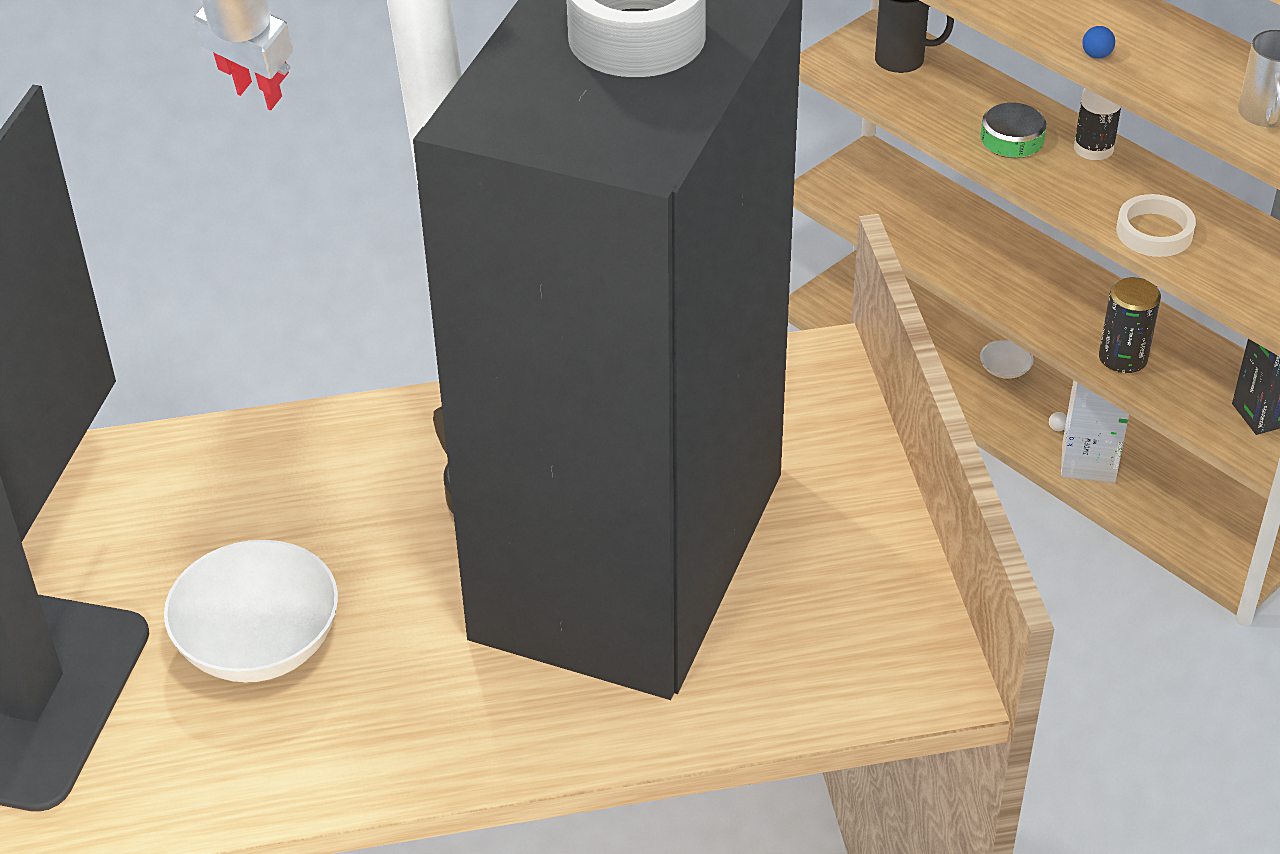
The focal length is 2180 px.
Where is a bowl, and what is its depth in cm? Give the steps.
Pixel: (251, 610)
Endpoints: (164, 611), (335, 611)
Apparent size = 335 - 164 = 171 px
True size ≈ 14.9 cm
Depth = focal length · true size / apparent size = 2180 · 14.9 / 171 = 190.0 cm
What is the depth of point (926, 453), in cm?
203.1
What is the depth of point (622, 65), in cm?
160.4
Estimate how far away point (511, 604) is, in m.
1.891
